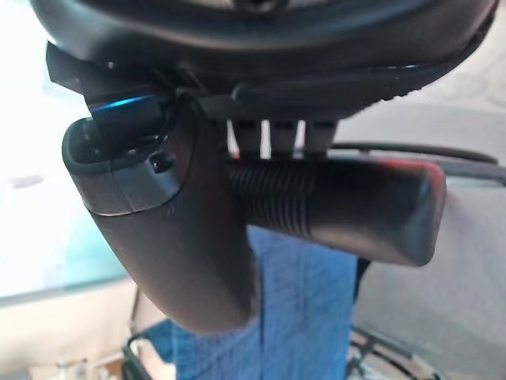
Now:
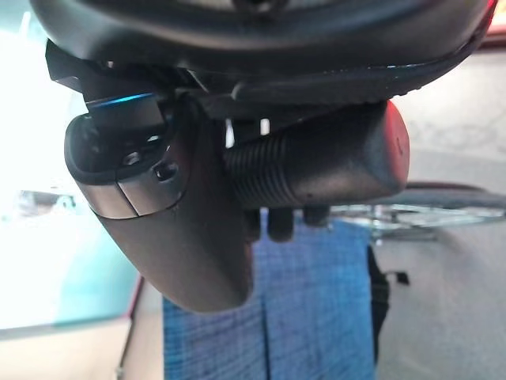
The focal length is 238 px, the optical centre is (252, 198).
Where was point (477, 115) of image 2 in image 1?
[472, 63]
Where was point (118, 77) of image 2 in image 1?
on the gripper
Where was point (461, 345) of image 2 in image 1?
[438, 285]
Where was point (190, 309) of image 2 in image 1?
on the gripper
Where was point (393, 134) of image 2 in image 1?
moved
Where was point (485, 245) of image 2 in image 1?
[467, 195]
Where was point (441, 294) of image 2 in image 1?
hidden
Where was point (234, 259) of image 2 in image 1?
on the gripper
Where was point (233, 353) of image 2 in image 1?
hidden
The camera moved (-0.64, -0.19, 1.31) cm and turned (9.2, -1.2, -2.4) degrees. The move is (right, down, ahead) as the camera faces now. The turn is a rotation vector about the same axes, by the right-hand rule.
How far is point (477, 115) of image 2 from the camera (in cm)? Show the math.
Same point in image 1: (472, 63)
Lens distortion: small
With the camera's turn undone = (472, 63) rotated by (-9.2, 1.2, 2.4) degrees = (470, 116)
Disparity in x = 470 - 477 = -7 px, too small to triangulate
Depth by eye ≈ 65.2 cm
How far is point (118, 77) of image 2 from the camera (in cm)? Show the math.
Same point in image 1: it moves with the camera, so can't triangulate
Depth by eye ≈ 5.2 cm
